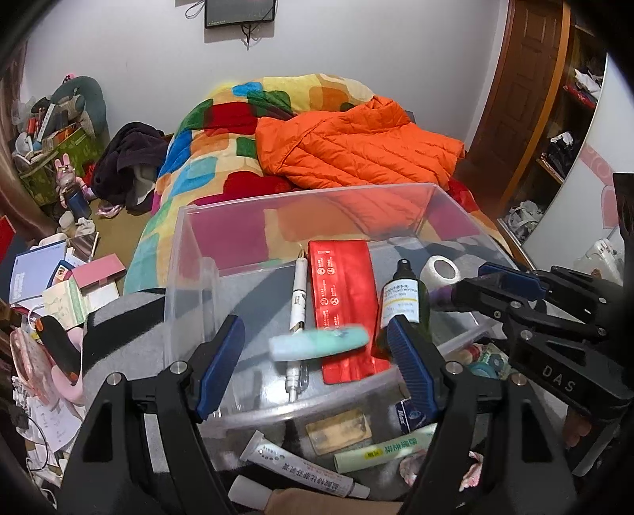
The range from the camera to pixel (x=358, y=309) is 189 millimetres.
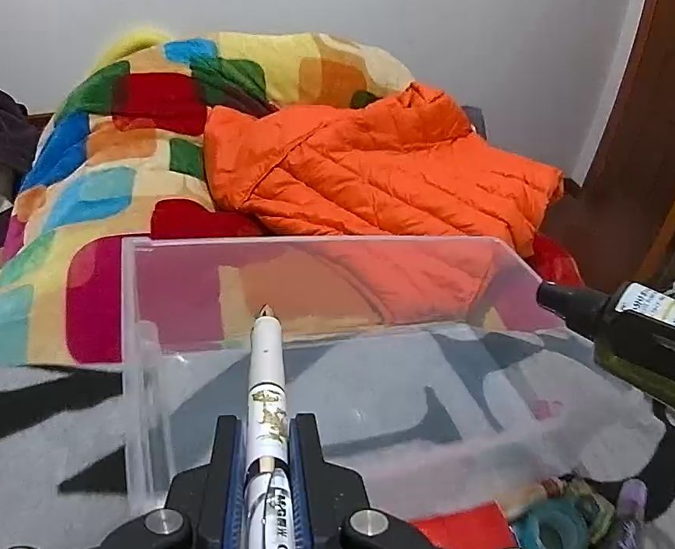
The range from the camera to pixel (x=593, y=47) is 1910 millimetres.
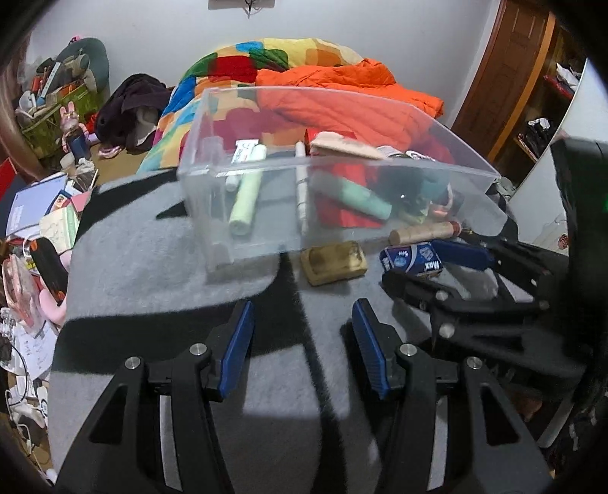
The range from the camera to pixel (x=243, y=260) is 149 millimetres.
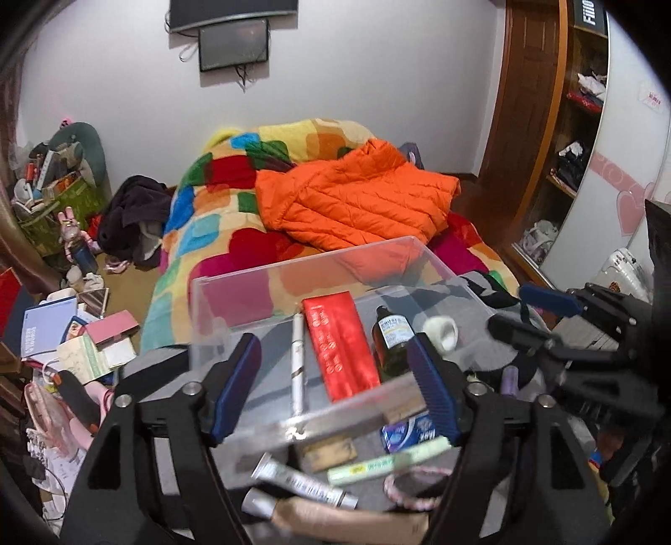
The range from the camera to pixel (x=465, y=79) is 1465 millimetres.
